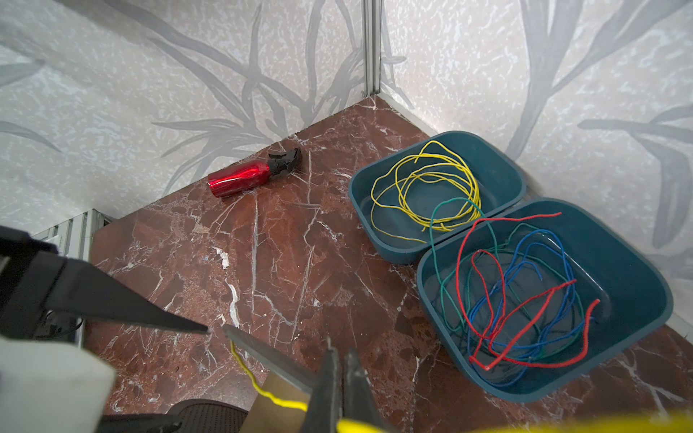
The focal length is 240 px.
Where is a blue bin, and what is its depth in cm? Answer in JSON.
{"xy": [499, 176], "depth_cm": 39.2}
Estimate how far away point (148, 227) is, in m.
0.492
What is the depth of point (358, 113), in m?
0.597
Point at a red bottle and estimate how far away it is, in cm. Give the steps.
Pixel: (236, 178)
Edge pixels: (210, 187), (300, 156)
Apparent size = √((300 − 210)² + (187 − 156)²) = 95 px
Physical size ≈ 18.5 cm
Depth = focal length × physical size ÷ apparent size = 240 × 18.5 ÷ 95 = 46.7 cm
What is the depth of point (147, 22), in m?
0.399
